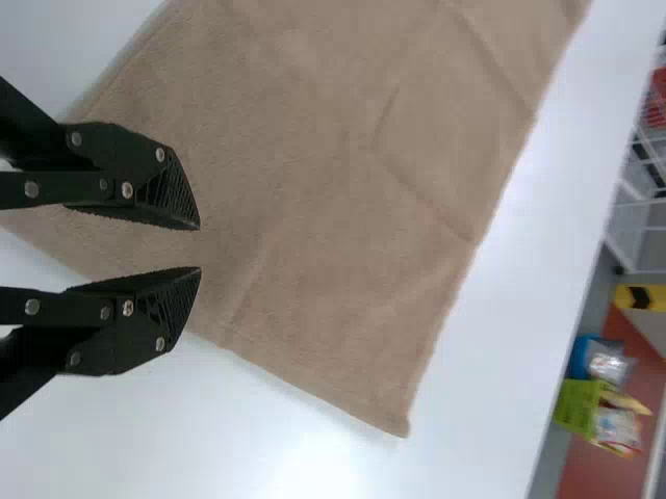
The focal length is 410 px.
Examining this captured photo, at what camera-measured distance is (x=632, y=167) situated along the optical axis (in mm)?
2040

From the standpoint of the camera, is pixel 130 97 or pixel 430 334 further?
pixel 430 334

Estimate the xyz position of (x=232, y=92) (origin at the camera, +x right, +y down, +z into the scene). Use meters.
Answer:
(-0.074, -0.109, 0.287)

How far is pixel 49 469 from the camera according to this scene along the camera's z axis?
0.227 m

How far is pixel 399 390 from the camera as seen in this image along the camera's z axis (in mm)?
349

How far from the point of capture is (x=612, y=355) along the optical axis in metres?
1.860

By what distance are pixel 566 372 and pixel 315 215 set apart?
79.86 inches

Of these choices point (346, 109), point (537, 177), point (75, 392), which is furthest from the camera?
point (537, 177)

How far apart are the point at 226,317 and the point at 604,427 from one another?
1.894 meters

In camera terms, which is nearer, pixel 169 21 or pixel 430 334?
pixel 169 21

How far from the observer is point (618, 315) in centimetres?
217.4

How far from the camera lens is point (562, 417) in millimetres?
1758

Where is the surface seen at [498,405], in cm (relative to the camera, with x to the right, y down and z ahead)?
(16.7, 16.6, 42.3)

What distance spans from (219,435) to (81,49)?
25.9 cm

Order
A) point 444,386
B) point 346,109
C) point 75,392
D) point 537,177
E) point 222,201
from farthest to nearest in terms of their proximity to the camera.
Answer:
1. point 537,177
2. point 444,386
3. point 346,109
4. point 222,201
5. point 75,392

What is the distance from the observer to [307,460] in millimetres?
309

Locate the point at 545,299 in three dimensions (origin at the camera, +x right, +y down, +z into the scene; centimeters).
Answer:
(24.1, 6.1, 47.3)

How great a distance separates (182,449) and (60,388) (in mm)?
83

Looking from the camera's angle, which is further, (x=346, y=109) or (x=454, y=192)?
(x=454, y=192)

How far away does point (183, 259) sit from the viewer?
26.6cm

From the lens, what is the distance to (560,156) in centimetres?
50.0

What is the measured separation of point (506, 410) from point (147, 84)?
17.34 inches

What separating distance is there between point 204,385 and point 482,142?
343mm
